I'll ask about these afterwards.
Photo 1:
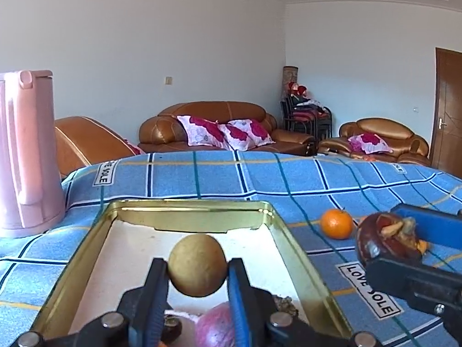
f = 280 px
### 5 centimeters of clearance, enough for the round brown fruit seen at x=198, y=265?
Yes.

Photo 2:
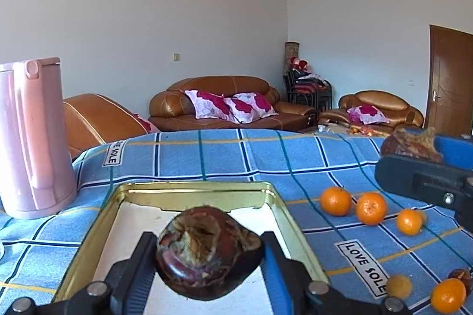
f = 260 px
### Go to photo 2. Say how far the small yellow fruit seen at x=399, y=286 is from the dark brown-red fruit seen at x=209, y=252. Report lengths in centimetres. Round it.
The segment joining the small yellow fruit seen at x=399, y=286 and the dark brown-red fruit seen at x=209, y=252 has a length of 21 centimeters.

